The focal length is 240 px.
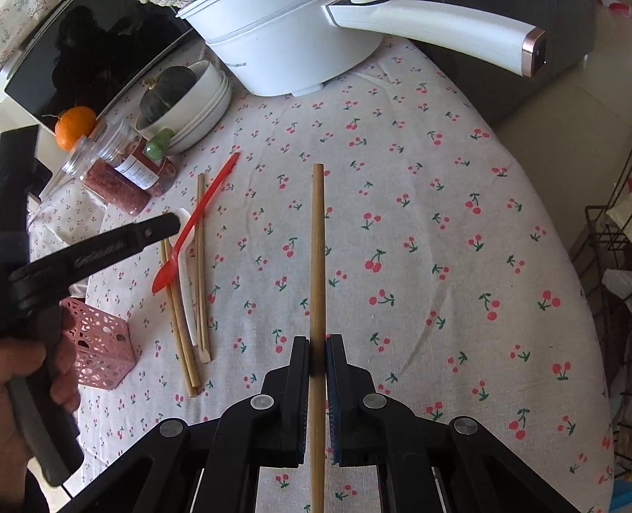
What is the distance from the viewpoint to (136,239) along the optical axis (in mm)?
141

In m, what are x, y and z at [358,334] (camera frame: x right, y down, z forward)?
(0.027, 0.047, 0.194)

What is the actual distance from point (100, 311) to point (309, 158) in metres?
0.298

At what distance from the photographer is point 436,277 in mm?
186

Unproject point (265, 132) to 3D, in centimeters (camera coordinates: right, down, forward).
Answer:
(-6.4, -16.2, 32.7)

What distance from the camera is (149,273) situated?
319 mm

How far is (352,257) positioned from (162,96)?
35.8cm

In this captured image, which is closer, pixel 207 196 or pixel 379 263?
pixel 379 263

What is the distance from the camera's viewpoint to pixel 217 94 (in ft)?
1.138

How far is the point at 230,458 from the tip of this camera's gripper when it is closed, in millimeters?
79

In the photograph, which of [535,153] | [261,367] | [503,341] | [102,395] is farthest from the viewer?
[535,153]

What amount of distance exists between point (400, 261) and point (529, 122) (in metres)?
0.656

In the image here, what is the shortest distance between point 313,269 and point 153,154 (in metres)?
0.312

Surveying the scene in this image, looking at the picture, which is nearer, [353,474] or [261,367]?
[353,474]

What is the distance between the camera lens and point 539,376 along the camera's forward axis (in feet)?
0.421

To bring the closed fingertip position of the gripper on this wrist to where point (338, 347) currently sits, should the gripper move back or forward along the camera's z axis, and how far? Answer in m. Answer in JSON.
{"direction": "back", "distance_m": 0.021}

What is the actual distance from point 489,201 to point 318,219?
0.136 meters

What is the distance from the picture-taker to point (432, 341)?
17.1 centimetres

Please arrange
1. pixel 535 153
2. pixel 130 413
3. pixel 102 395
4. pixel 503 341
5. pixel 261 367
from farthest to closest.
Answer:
pixel 535 153
pixel 102 395
pixel 130 413
pixel 261 367
pixel 503 341

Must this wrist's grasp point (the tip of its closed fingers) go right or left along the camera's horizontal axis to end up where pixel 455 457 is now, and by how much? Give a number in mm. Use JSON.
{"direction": "right", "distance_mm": 32}

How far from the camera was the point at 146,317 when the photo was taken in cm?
29.4

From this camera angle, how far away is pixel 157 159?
0.339 metres

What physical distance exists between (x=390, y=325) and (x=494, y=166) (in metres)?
0.154

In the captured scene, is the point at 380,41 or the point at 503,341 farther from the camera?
the point at 380,41

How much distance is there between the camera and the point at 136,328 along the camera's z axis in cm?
29.5

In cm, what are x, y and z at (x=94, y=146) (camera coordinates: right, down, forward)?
(-30.5, -16.3, 28.8)

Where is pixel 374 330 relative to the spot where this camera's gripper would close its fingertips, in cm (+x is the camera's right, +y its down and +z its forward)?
(3.7, 0.7, 6.1)
